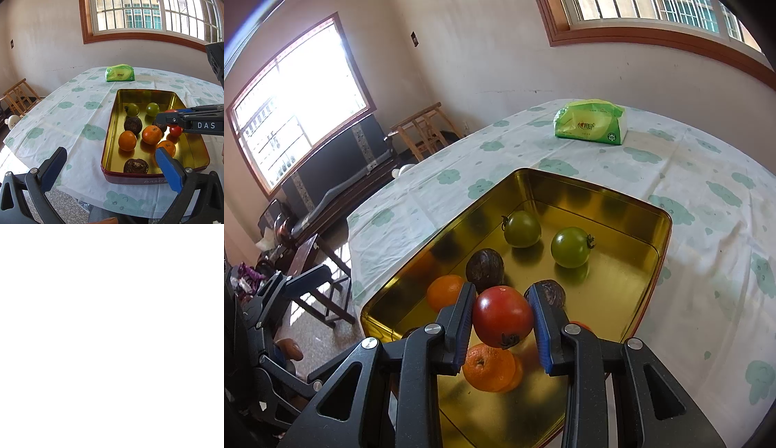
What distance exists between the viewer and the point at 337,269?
52.01 inches

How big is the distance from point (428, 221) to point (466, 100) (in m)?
1.779

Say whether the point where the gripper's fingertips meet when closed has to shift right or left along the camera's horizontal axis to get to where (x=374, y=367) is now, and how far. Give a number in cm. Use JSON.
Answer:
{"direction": "left", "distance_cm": 4.5}

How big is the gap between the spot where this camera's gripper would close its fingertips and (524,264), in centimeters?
8.0

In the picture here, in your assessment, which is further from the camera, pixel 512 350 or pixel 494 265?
pixel 494 265

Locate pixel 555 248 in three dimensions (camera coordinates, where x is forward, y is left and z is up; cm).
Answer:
(17.9, -4.7, -1.2)

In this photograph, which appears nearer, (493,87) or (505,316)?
(505,316)

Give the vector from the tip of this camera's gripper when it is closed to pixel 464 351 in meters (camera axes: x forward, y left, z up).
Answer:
(-0.052, 0.016, -0.012)

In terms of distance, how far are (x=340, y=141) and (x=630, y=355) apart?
109.46 inches

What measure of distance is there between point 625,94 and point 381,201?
89.0 centimetres

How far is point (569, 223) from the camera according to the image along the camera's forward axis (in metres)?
0.224

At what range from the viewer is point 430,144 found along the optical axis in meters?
1.283

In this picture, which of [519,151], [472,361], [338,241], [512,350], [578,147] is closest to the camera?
[472,361]

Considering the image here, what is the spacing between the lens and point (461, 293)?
105mm

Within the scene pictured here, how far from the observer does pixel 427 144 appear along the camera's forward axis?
4.176 ft

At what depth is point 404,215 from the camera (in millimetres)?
337

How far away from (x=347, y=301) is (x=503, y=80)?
170.2 centimetres

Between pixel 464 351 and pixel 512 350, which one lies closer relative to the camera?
pixel 464 351

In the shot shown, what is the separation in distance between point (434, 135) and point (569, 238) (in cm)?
145.9

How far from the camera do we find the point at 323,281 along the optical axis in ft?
0.478

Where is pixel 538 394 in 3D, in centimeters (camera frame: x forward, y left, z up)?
(12.1, -2.8, -11.8)

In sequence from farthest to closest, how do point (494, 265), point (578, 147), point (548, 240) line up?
point (578, 147) > point (548, 240) > point (494, 265)

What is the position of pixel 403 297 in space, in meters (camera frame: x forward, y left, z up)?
(0.187, 0.095, -0.063)

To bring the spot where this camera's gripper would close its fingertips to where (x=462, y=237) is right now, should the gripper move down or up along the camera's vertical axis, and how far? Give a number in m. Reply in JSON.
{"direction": "up", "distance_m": 0.033}

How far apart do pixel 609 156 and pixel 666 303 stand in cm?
24.7

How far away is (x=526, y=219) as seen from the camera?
203mm

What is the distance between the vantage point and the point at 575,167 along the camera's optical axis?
0.974 feet
